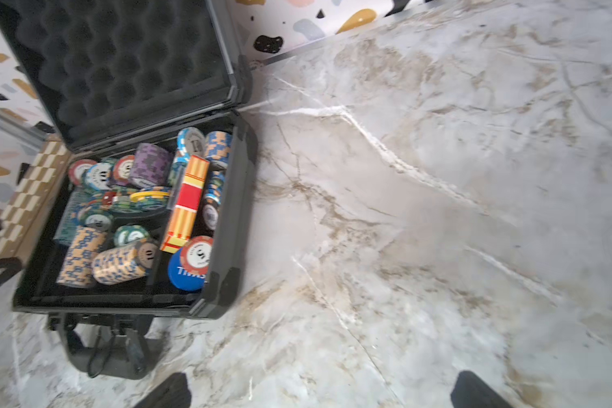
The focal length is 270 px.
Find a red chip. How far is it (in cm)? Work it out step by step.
Position in the image: (196, 251)
Endpoints: (192, 273), (198, 236)
Size in pixels = sqrt((198 - 192)**2 + (273 - 236)**2) = 37 px
Real size ~ 3.7 cm
Depth = focal length * real size / size in pixels = 270 * 3.7 / 37 = 27.0 cm
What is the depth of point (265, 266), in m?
0.29
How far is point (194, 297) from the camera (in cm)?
25.7
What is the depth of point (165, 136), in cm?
35.6
